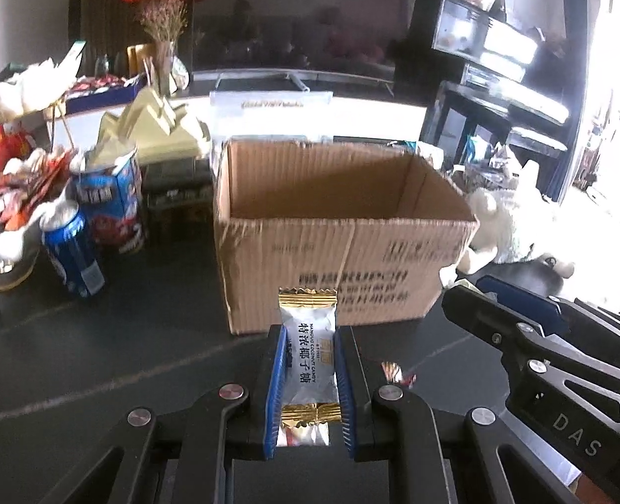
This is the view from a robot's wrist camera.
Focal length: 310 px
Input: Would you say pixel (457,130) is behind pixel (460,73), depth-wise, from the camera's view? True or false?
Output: True
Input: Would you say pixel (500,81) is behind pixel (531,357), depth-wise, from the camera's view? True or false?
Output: True
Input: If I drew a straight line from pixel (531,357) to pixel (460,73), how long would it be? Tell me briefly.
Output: Around 158.5 centimeters.
